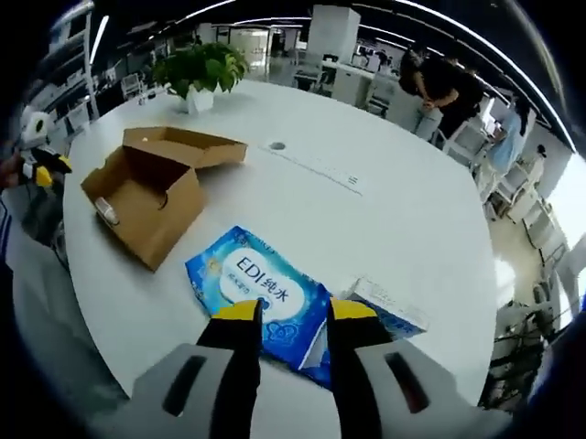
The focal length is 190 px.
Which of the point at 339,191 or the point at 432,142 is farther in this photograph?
the point at 432,142

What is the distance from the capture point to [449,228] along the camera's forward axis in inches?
14.04

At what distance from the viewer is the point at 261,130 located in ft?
1.723

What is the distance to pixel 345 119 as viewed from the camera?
25.92 inches

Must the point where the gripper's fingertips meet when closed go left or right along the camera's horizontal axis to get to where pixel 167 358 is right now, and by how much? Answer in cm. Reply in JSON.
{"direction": "left", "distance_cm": 5.9}

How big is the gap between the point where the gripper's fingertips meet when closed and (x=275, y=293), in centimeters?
9.2

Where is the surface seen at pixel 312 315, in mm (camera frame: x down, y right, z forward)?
(111, 21, 194)

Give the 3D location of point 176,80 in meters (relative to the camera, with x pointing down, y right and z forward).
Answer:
(-0.462, -0.400, 0.445)

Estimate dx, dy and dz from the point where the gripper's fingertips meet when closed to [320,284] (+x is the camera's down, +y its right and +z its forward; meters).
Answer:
(0.026, 0.021, 0.091)

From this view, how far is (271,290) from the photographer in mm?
210

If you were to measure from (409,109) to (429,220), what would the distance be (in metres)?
1.816

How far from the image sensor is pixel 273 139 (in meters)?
0.494

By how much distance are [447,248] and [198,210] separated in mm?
506

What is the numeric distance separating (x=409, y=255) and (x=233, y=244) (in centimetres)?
29.8

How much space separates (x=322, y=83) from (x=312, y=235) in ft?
10.766

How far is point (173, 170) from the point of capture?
288 mm

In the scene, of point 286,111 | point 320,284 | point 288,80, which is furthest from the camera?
point 288,80

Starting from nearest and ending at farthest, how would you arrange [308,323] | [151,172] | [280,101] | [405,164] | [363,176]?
[308,323]
[151,172]
[363,176]
[405,164]
[280,101]

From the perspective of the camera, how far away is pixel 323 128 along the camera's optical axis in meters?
0.573

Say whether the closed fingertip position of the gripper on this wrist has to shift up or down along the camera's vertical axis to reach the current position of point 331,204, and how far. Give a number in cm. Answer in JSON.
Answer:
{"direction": "up", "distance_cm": 7.8}

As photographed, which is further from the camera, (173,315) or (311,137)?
(311,137)

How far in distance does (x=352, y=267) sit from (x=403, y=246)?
0.392 ft

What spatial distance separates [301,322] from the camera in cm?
19.0

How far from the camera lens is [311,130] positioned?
1.810 feet

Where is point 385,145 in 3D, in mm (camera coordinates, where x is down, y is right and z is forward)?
(-234, 305, 559)

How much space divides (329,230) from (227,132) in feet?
1.364

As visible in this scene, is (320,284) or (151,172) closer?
(320,284)
